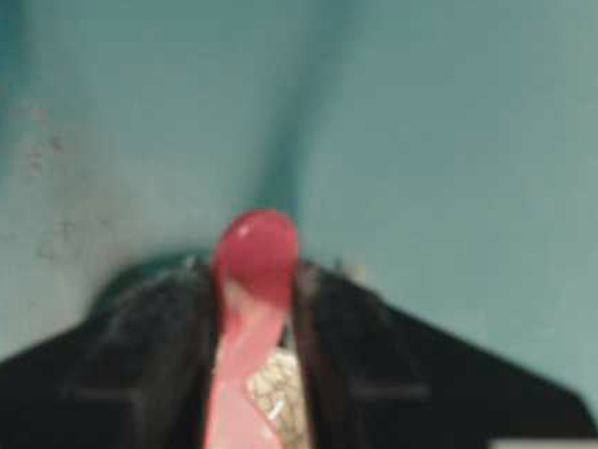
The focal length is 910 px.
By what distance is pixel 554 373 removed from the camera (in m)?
0.275

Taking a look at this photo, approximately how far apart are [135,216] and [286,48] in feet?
0.212

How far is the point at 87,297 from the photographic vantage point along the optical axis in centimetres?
26.8

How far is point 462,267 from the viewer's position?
0.263m

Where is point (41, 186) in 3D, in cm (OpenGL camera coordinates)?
(-7.3, 1.1, -25.6)

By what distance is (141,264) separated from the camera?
0.264m

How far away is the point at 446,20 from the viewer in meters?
0.237

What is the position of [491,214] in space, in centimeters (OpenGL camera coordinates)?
(5.4, 0.3, -25.6)

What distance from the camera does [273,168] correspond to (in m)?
0.253

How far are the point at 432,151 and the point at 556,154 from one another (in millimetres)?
33

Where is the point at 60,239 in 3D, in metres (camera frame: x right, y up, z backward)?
(-0.069, -0.004, -0.262)

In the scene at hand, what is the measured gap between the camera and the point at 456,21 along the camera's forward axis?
23.7 centimetres

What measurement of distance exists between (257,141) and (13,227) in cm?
7.6

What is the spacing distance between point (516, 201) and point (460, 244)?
0.064 ft

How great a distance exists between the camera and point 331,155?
0.251m

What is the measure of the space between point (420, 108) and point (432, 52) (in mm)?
15

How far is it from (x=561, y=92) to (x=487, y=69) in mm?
21

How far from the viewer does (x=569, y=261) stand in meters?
0.261
